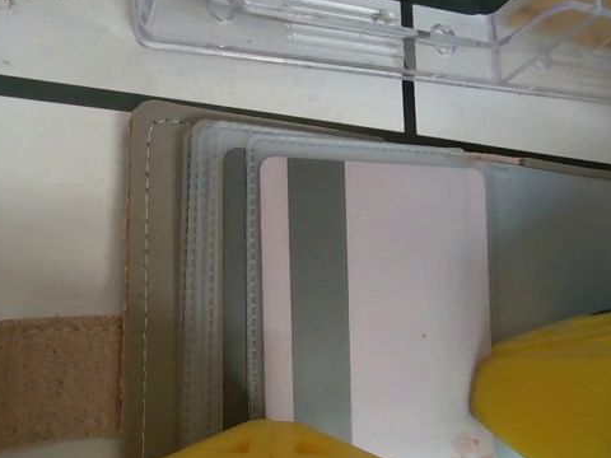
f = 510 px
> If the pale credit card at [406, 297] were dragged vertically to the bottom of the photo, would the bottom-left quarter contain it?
No.
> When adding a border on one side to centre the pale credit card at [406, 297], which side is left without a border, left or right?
Left.
